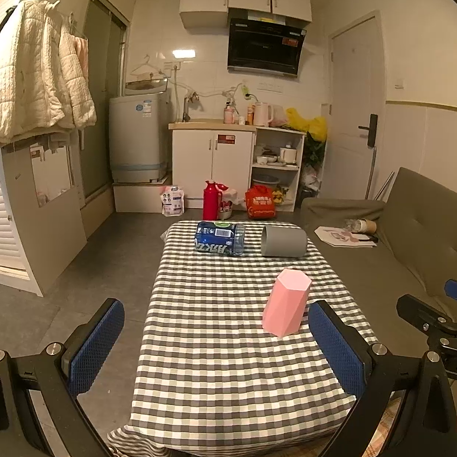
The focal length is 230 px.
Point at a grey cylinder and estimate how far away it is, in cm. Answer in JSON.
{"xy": [279, 241], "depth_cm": 49.5}
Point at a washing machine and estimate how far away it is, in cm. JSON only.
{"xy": [139, 115], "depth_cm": 159.9}
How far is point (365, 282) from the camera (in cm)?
75.2
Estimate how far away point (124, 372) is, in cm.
70.0
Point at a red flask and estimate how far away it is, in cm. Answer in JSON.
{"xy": [212, 195], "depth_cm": 169.5}
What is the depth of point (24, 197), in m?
0.801
